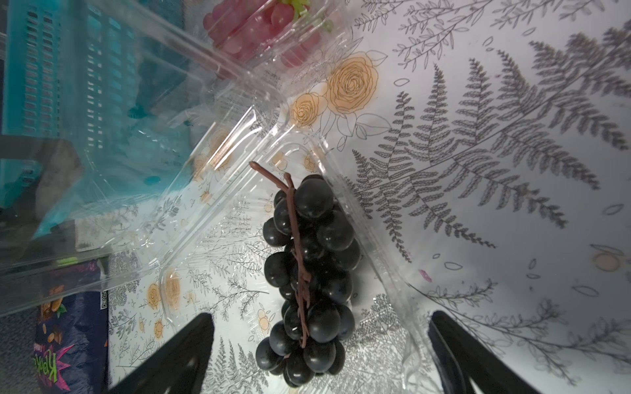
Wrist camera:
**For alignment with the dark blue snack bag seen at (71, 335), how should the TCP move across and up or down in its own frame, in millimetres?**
left 363 millimetres, down 223 millimetres

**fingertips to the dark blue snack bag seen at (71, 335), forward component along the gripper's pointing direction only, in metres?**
roughly 0.140 metres

